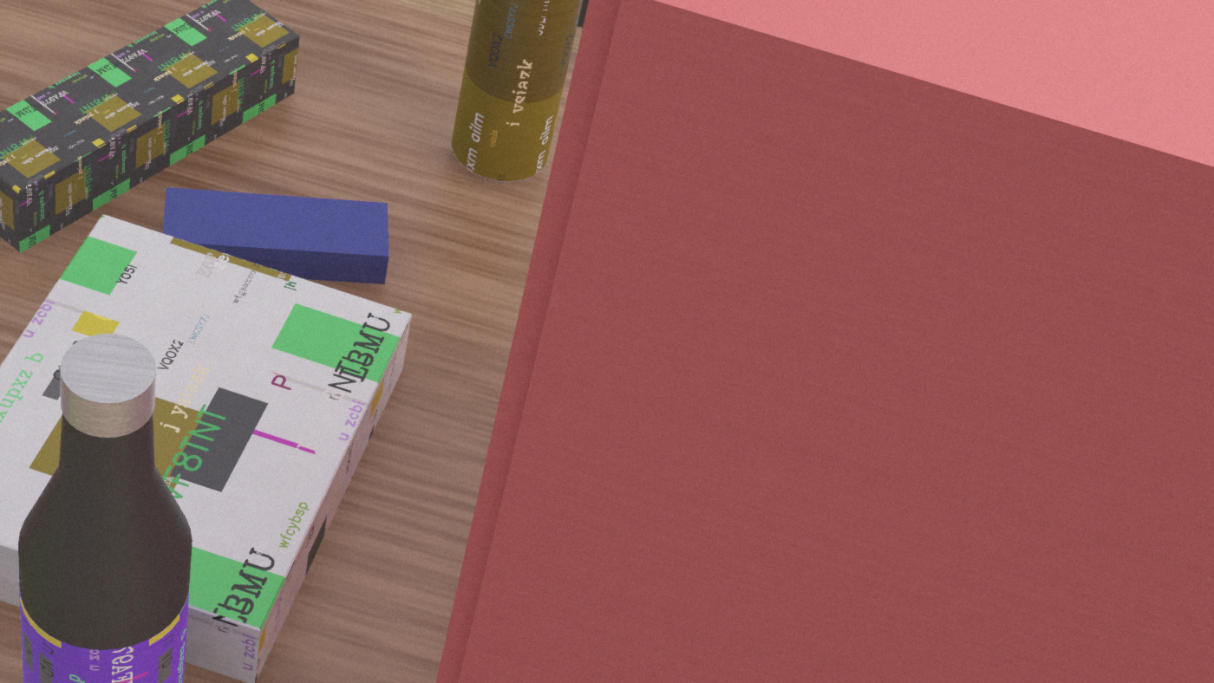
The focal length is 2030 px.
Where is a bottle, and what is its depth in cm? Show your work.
Pixel: (105, 534)
Opposite edges: (32, 508), (179, 508)
Size in the image = 179 - 32 = 147 px
Actual size: about 5.0 cm
Depth = focal length * actual size / size in the image = 2030 * 5.0 / 147 = 69.0 cm
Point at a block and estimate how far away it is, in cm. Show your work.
Pixel: (285, 231)
Opposite edges: (163, 228), (388, 244)
Size in the image = sqrt((388 - 163)^2 + (244 - 228)^2) = 226 px
Actual size: about 11.0 cm
Depth = focal length * actual size / size in the image = 2030 * 11.0 / 226 = 98.8 cm
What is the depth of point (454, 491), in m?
0.941
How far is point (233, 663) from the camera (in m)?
0.842
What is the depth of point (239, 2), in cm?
108.7
